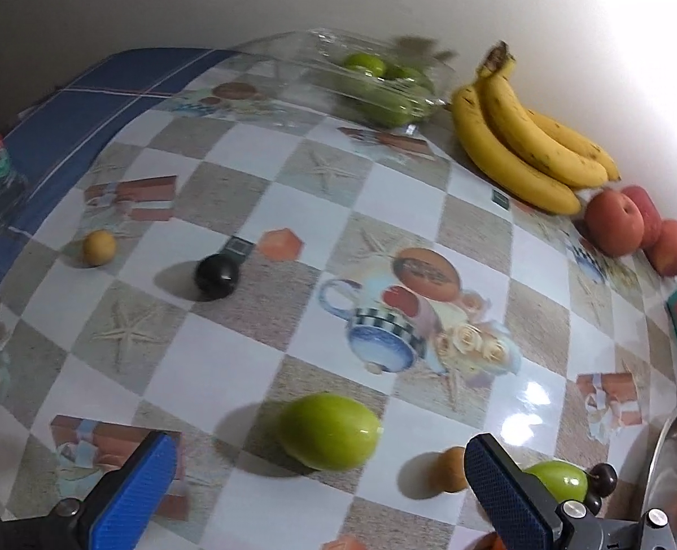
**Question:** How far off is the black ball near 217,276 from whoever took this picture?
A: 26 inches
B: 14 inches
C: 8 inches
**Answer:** C

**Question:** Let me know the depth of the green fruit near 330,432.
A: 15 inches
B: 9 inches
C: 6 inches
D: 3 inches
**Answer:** C

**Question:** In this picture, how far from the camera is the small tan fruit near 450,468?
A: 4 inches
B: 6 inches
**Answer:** B

